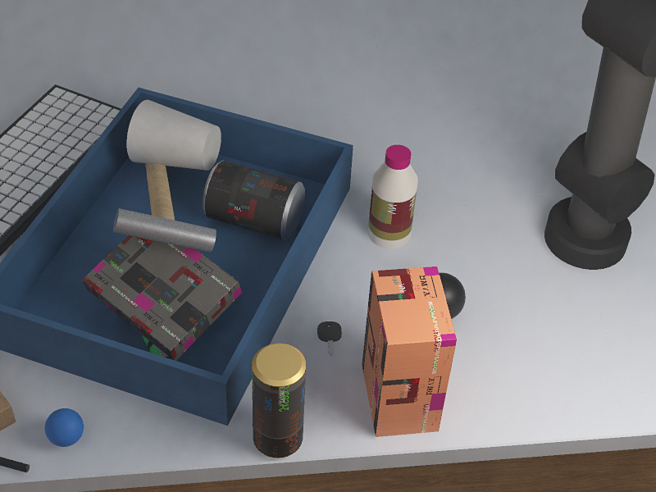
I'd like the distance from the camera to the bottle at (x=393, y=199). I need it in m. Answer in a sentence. The bottle at (x=393, y=199) lies at roughly 1.32 metres from the camera.
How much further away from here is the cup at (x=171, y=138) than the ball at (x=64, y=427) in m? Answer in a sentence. The range offset of the cup at (x=171, y=138) beyond the ball at (x=64, y=427) is 0.22 metres.
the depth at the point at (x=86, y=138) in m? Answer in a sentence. From the look of it, the point at (x=86, y=138) is 1.47 metres from the camera.
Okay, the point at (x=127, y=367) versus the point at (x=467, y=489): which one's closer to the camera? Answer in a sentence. Between the point at (x=467, y=489) and the point at (x=127, y=367), the nearer to the camera turns out to be the point at (x=127, y=367).
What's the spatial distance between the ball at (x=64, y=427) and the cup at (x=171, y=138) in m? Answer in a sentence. The real-world distance between the ball at (x=64, y=427) and the cup at (x=171, y=138) is approximately 0.40 metres.
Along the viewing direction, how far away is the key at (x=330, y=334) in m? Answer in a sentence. From where the picture was taken, the key at (x=330, y=334) is about 1.28 metres away.
